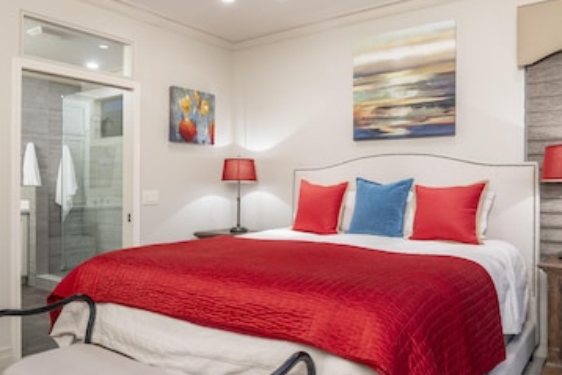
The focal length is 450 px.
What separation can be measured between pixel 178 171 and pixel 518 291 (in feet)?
9.99

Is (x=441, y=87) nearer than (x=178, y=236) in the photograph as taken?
Yes

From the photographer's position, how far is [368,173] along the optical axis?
3.80 m

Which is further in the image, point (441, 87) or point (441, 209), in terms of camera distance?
point (441, 87)

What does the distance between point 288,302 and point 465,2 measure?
2.91m

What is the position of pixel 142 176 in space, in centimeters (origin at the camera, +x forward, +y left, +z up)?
(403, 120, 10)

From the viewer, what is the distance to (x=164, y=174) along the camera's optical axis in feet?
13.8

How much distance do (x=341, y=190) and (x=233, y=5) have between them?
184cm

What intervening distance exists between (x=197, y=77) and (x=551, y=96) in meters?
3.15

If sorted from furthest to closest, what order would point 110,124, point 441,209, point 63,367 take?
point 110,124, point 441,209, point 63,367

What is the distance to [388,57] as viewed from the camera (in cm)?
374

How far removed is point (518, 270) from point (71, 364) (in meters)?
2.49

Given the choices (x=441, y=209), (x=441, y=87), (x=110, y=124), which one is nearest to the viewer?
(x=441, y=209)

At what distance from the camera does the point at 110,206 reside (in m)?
4.11

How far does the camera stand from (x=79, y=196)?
14.6 feet

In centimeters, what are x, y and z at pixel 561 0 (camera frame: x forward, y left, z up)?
(293, -193, 129)

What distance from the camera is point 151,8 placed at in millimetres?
3973

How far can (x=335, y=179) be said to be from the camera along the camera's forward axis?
3993 mm

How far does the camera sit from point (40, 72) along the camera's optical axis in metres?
3.37

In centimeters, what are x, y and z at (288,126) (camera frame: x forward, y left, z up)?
(448, -9, 61)

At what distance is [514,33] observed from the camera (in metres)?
3.14

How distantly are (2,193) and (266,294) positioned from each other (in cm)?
236

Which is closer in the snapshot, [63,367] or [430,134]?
[63,367]
